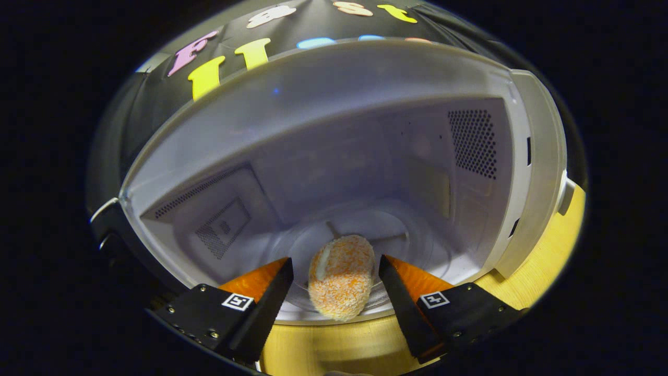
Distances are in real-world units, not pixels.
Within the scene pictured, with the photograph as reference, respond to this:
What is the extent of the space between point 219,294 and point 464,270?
206mm

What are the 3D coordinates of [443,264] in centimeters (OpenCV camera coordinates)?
(11.8, 9.0, 13.8)

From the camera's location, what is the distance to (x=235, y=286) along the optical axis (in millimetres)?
81

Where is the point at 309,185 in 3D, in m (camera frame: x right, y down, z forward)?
(-0.052, -0.015, 0.334)

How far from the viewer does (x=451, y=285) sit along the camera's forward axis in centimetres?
7.4

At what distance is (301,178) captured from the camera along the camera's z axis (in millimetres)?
328

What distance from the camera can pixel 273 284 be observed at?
3.69 inches

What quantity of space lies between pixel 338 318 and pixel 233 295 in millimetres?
86

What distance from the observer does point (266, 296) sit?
3.06 inches

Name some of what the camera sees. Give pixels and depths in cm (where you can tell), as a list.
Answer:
- round crumb-coated pastry (342, 275): 11.8 cm
- glass turntable (412, 246)

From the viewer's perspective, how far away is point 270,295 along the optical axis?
81 mm

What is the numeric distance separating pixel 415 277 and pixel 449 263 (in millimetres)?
78

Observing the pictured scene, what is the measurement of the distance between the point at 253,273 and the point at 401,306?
0.108 meters

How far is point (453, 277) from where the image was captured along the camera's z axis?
0.114 m

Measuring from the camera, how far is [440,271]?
13.1 cm
